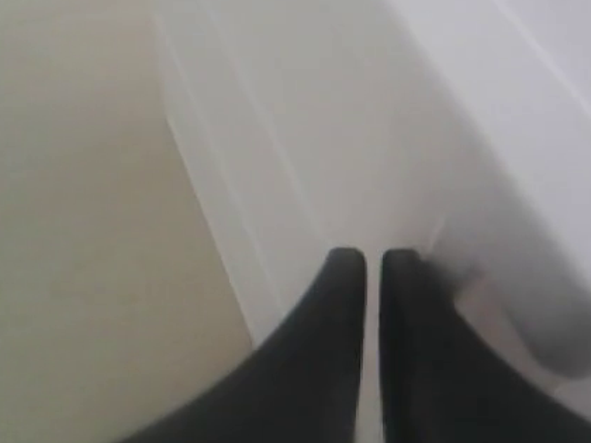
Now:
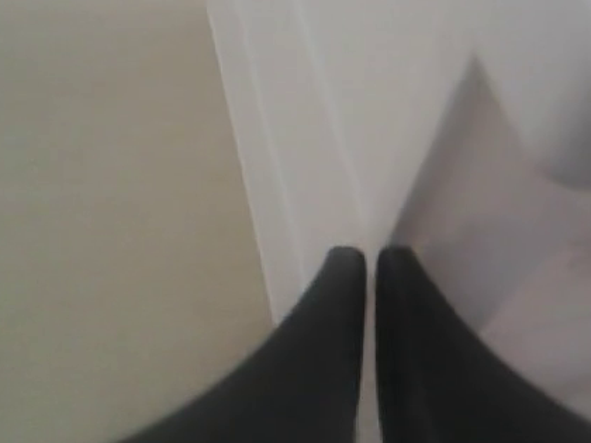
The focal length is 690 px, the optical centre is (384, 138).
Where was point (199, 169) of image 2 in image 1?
[132, 292]
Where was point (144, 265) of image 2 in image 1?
[84, 403]
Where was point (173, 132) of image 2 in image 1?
[104, 257]
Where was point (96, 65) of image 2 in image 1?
[19, 197]
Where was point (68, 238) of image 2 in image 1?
[5, 386]
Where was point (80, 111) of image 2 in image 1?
[7, 249]
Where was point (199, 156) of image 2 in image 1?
[131, 278]
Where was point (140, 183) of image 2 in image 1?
[73, 316]
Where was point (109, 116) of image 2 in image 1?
[36, 249]
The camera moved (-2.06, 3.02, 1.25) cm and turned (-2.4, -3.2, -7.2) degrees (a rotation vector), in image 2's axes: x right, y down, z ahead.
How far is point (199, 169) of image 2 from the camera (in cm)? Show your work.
Match in image 1: (132, 292)
Lens distortion: small
Corrected for the turn = (132, 292) rotated by (2.4, 3.2, 7.2) degrees = (162, 230)
Disparity in y = 230 − 169 = 61 px
Pixels from centre = 230 − 138 = 92 px
Depth = (focal length × move down − pixels from centre × move ahead) / disparity = (690 × 3.02 − 92 × 1.25) / 61 = (2083.8 − 115) / 61 = 1968.8 / 61 = 32.3 cm
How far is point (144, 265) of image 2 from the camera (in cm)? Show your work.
Match in image 1: (84, 403)
Lens distortion: small
Corrected for the turn = (84, 403) rotated by (2.4, 3.2, 7.2) degrees = (105, 329)
Disparity in y = 329 − 265 = 64 px
Pixels from centre = 329 − 138 = 191 px
Depth = (focal length × move down − pixels from centre × move ahead) / disparity = (690 × 3.02 − 191 × 1.25) / 64 = (2083.8 − 238.75) / 64 = 1845.05 / 64 = 28.8 cm
